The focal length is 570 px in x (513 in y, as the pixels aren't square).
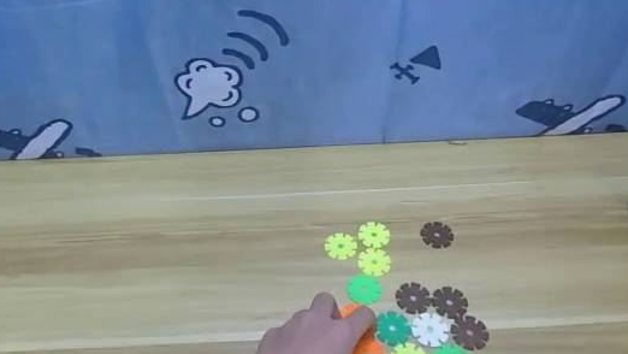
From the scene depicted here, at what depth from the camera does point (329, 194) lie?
0.652 metres

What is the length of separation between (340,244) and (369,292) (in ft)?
0.201

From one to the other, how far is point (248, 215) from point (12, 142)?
29.1cm

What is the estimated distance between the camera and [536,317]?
55.8 centimetres

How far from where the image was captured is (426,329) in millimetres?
551

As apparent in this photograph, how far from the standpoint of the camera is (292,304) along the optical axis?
1.853ft

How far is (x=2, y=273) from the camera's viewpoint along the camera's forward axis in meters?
0.583

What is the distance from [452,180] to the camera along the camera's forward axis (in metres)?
0.664

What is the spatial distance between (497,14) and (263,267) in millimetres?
363

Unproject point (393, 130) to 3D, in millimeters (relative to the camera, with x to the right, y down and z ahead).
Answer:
(92, -61, 676)

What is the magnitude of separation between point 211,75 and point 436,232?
0.297 meters

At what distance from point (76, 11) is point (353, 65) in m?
0.284

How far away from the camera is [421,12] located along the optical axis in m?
0.552

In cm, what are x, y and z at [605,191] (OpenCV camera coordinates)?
(31.6, 1.5, 64.8)

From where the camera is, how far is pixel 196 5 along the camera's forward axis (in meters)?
0.530

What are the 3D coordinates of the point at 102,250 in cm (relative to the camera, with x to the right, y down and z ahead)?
(-21.8, 8.2, 60.2)

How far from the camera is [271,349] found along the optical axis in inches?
17.71
